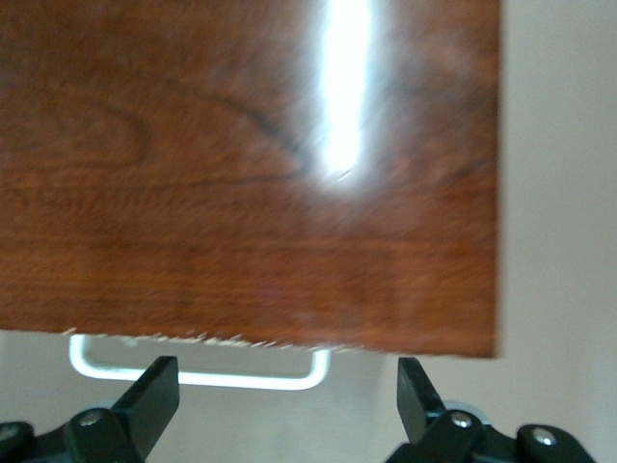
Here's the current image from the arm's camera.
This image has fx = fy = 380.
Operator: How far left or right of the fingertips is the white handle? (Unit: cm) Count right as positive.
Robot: -22.4
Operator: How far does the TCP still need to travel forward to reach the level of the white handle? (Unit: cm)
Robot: 20.6
